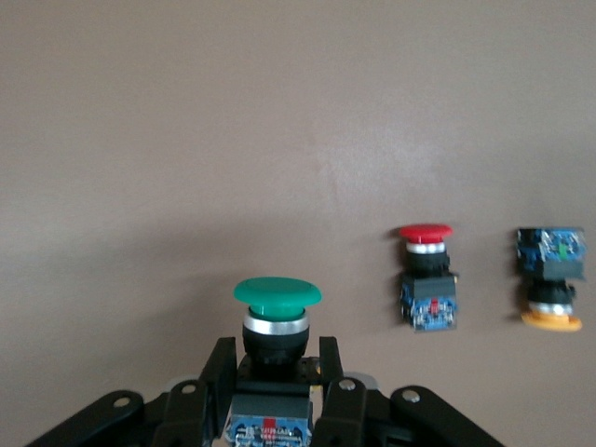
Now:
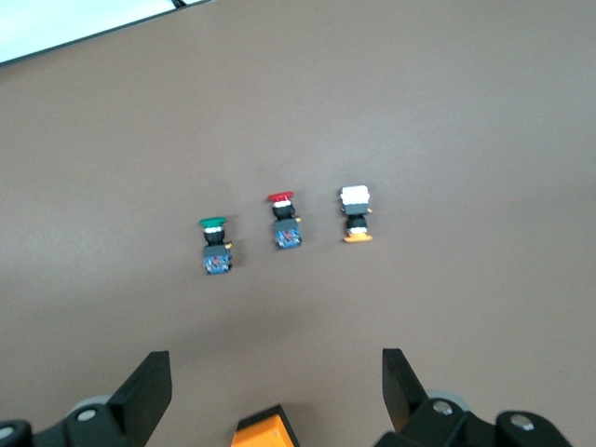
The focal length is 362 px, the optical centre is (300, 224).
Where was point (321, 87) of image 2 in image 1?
[508, 45]
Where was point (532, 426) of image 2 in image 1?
on the gripper
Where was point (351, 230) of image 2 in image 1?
[544, 308]
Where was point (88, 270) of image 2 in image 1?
[32, 334]
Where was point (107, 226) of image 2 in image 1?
[79, 253]
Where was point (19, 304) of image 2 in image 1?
out of view
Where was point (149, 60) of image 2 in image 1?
out of view
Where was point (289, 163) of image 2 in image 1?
[436, 174]
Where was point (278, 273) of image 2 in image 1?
[393, 367]
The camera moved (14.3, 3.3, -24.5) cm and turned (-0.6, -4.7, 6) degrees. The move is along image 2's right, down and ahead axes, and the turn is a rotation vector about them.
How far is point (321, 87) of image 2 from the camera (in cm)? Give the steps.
In image 1: (508, 45)
Lens distortion: small
Without the rotation = (508, 45) rotated by (0.6, 4.7, -6) degrees = (529, 7)
Parallax in x = 529 - 321 = 208 px
Pixels from centre = 529 - 300 = 229 px
Depth = (focal length * move right - pixels from centre * move ahead) / parallax = (362 * 14.3 - 229 * (-24.5)) / 208 = (5176.6 - (-5610.5)) / 208 = 10787.1 / 208 = 51.9 cm
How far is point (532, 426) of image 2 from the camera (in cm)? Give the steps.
In image 1: it moves with the camera, so can't triangulate
Depth ≈ 9.2 cm
